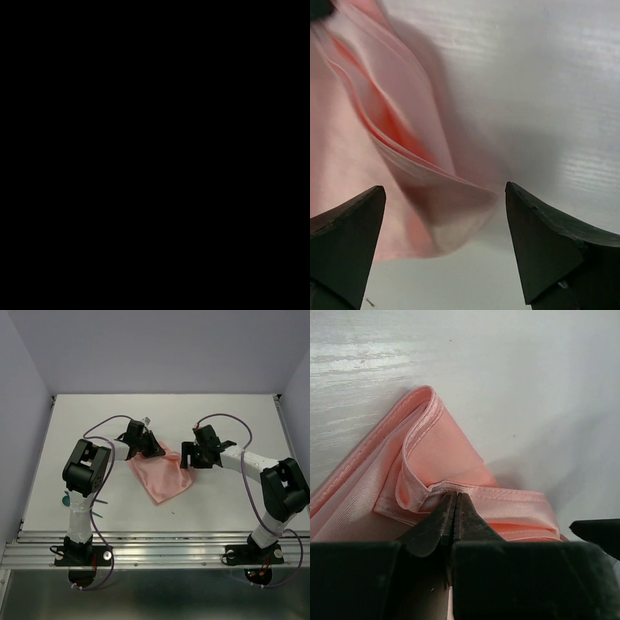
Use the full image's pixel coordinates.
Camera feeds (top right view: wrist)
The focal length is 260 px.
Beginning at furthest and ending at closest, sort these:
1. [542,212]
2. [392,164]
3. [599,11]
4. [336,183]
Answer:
[336,183], [392,164], [599,11], [542,212]

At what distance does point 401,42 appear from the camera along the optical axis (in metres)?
0.161

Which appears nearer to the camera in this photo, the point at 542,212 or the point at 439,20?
the point at 542,212

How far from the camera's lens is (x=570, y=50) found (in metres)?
0.144

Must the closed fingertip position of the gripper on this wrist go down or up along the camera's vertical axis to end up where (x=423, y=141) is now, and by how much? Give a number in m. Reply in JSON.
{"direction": "up", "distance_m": 0.029}

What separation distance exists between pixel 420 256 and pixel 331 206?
9.4cm

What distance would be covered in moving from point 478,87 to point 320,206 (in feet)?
0.607

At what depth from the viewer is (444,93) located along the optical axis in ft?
0.561

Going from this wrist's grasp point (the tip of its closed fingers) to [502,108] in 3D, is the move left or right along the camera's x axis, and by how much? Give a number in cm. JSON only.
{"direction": "right", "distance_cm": 3.6}

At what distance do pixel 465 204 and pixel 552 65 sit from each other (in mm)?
108

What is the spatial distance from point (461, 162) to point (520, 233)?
0.077 metres

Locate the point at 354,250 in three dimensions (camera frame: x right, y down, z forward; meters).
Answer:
(-0.045, 0.039, 0.102)

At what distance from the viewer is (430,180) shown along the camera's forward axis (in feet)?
0.591

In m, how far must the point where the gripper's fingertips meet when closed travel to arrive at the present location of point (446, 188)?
0.034

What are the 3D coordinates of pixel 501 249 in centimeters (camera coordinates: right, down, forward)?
(2.9, 7.4, 20.1)

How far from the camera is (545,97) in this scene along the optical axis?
156mm

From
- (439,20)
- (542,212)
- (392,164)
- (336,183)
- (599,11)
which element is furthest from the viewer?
(336,183)

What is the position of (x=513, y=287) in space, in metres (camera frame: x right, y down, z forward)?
(0.040, 0.109, 0.211)

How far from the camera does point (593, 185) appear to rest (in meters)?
0.166

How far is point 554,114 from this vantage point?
15.8cm

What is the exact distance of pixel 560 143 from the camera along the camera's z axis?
0.534 feet

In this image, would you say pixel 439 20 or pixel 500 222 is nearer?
pixel 439 20

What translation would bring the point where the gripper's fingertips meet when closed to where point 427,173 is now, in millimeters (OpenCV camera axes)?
(-14, -7, 28)

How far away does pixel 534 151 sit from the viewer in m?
0.169

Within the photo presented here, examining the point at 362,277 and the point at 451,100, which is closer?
the point at 362,277

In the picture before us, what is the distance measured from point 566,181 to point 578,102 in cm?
5.1

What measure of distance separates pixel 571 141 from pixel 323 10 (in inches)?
6.77
